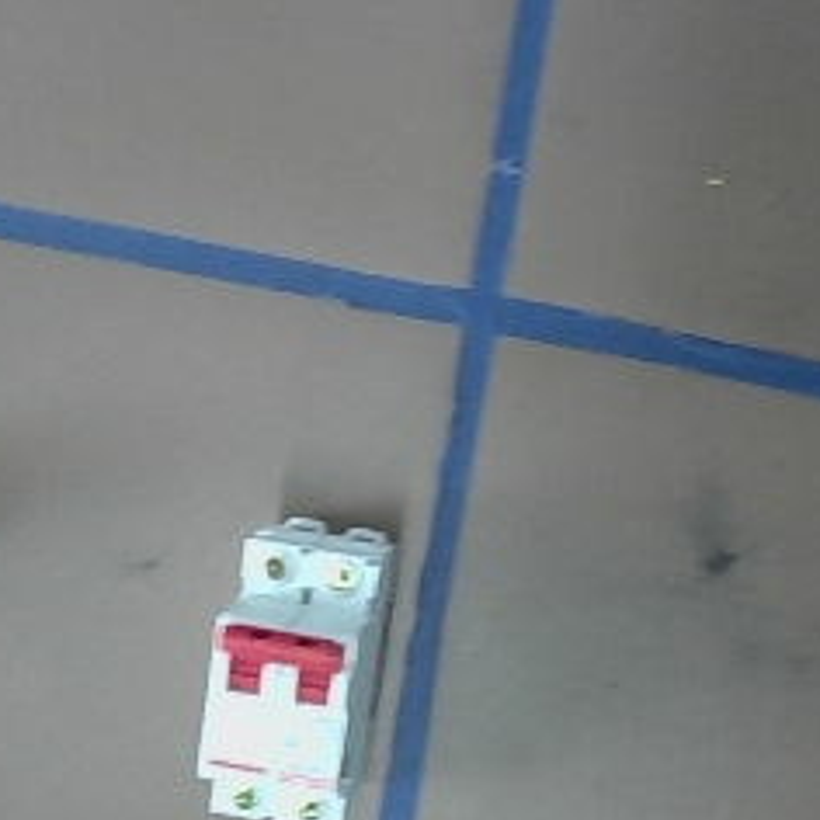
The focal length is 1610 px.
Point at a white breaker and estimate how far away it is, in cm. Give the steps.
Pixel: (293, 682)
Opposite edges: (268, 819), (319, 521)
Span in pixels = sqrt((319 - 268)**2 + (819 - 521)**2) = 302 px
Physical span ~ 8.4 cm
Distance from the camera = focal length * physical span / span in pixels = 1610 * 8.4 / 302 = 44.8 cm
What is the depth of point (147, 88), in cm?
45.2
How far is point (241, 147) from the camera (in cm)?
45.3
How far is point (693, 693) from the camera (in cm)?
46.8
